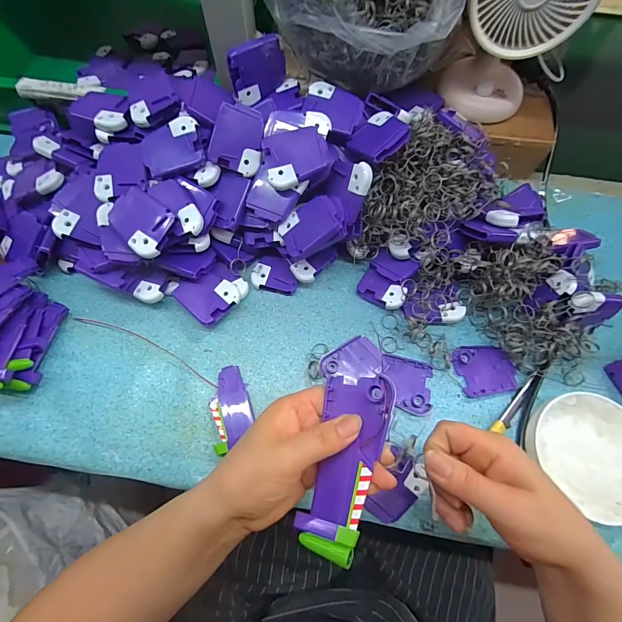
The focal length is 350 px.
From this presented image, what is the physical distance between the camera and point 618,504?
29.4 centimetres

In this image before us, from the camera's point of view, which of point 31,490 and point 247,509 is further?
point 31,490

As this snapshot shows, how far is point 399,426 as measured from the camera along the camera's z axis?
1.119ft

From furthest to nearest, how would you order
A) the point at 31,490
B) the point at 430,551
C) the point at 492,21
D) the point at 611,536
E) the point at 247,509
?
the point at 31,490 > the point at 430,551 > the point at 492,21 > the point at 611,536 > the point at 247,509

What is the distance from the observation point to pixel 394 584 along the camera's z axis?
0.394m

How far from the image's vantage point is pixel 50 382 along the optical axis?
350 millimetres

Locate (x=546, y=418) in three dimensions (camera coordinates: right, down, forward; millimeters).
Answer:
(228, 104, 336)

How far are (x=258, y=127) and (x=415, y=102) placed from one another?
0.205m

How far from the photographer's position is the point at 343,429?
0.790 feet

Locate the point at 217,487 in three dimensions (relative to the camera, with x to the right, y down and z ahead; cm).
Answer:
(-6.1, 11.5, 22.6)

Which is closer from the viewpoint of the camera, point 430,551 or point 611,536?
point 611,536

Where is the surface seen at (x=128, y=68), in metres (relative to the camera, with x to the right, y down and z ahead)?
(-0.265, -0.352, 0.502)

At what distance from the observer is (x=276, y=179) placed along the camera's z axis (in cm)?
33.1

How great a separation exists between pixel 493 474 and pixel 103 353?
0.369 m

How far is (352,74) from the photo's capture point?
0.358 m

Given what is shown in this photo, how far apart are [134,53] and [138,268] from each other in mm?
392

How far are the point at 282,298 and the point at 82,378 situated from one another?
0.220 meters

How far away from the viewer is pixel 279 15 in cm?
34.1

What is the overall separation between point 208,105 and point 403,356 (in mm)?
329

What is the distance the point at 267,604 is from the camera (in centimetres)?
33.8

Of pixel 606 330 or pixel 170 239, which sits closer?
pixel 170 239

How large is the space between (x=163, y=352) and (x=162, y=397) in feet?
0.155

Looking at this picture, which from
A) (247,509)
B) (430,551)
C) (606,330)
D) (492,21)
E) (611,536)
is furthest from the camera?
(430,551)
